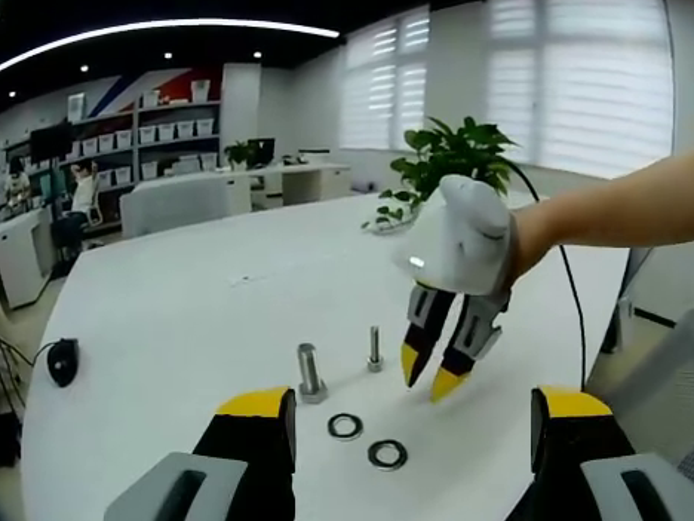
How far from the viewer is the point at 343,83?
383.2cm

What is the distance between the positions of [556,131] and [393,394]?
2.374m

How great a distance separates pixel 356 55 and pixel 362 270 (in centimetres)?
394.0

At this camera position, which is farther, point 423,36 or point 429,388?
point 423,36

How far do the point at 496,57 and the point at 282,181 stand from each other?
240.0 centimetres

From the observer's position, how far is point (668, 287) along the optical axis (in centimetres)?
129.3

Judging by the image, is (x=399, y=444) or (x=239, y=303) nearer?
(x=399, y=444)

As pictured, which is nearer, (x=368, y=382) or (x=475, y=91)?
(x=368, y=382)

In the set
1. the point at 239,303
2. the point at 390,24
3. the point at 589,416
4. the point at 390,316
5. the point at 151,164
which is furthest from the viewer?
the point at 151,164

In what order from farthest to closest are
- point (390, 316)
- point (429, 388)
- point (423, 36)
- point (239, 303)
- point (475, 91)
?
point (423, 36), point (475, 91), point (239, 303), point (390, 316), point (429, 388)

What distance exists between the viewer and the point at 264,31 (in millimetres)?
3707

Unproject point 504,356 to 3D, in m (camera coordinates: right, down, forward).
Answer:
(0.208, 0.132, 0.370)

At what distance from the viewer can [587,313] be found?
1.446ft

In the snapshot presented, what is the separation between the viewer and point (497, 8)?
73.26 inches

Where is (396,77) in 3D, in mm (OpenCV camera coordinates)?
(479, -2030, 3048)

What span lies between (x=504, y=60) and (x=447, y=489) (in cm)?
283.4

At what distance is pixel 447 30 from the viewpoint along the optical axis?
92.46 inches

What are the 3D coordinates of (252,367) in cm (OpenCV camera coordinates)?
(-12.4, 13.4, 37.4)

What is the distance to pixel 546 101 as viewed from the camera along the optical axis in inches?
71.16

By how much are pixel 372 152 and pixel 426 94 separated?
1012 mm

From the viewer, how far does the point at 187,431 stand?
0.878 feet

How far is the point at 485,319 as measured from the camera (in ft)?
0.759

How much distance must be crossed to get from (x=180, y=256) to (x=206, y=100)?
4288 mm
